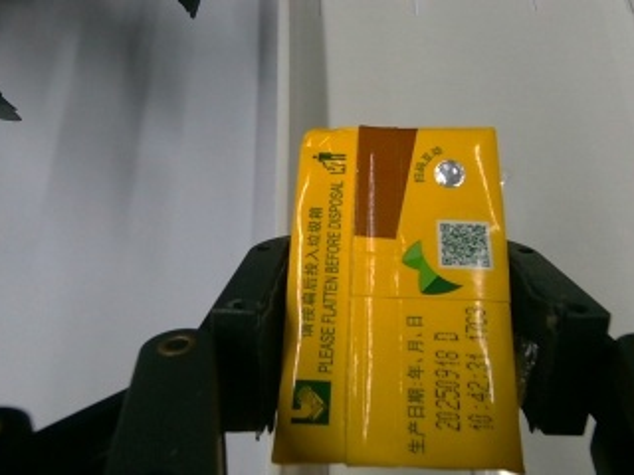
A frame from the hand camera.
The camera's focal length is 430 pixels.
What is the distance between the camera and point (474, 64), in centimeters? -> 21.7 cm
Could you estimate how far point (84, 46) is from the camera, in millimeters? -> 238 mm
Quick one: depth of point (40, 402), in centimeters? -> 17.6 cm
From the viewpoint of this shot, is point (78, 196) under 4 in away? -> no
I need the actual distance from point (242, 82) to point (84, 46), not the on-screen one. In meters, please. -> 0.090 m
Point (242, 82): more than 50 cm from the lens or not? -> no
